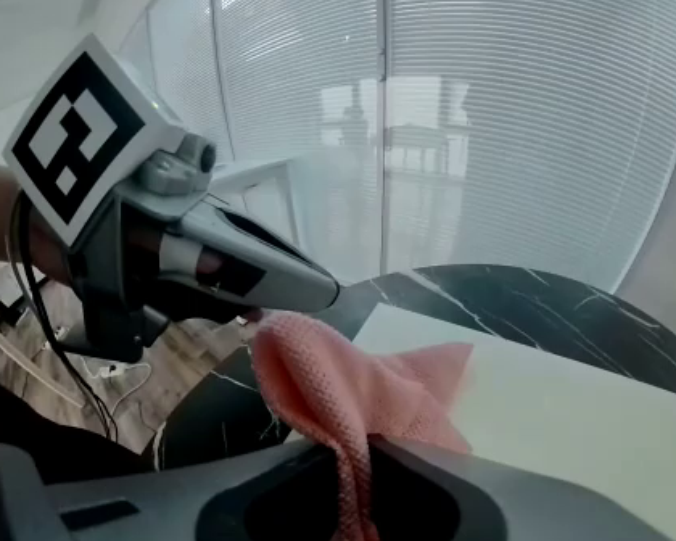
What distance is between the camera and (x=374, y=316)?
7.24 inches

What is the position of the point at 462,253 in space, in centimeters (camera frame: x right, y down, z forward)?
(54.4, -8.8, 99.7)

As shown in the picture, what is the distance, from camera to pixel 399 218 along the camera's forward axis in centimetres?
110.7

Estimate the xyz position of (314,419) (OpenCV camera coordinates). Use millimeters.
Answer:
(-11, 60, 87)

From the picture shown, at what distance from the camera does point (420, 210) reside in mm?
1030

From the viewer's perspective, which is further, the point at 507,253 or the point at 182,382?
the point at 182,382

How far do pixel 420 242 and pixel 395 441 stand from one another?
1100mm

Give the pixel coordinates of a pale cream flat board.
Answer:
(588, 424)

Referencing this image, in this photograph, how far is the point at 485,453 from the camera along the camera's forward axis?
90 mm

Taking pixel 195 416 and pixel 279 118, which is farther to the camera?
pixel 279 118

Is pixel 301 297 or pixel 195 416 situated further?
pixel 195 416

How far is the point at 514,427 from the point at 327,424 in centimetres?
10.8

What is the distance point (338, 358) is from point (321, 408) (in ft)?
0.071

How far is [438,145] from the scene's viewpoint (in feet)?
2.844

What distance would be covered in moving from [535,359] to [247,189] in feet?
4.323

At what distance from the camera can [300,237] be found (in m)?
1.553

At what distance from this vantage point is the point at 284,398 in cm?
9.1

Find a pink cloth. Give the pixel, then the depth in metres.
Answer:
(330, 382), 0.090 metres

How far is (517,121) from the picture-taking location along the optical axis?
0.661m

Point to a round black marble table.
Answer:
[623, 316]
